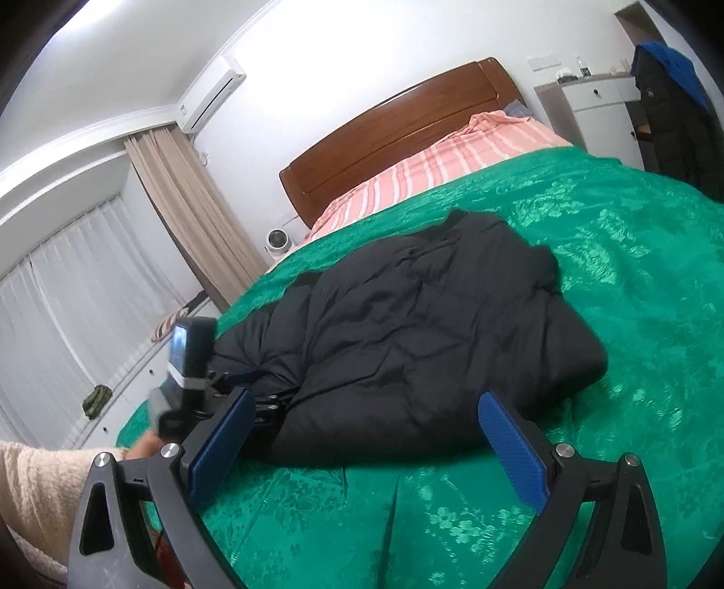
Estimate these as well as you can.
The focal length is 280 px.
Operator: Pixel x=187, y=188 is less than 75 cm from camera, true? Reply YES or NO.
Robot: NO
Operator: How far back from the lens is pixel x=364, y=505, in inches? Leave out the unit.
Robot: 5.9
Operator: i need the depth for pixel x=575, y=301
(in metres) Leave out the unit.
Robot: 0.196
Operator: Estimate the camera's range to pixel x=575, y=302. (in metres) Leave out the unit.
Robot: 0.196
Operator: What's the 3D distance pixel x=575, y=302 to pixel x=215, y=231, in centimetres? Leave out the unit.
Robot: 245.2
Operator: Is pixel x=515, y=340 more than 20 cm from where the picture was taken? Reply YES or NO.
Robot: NO
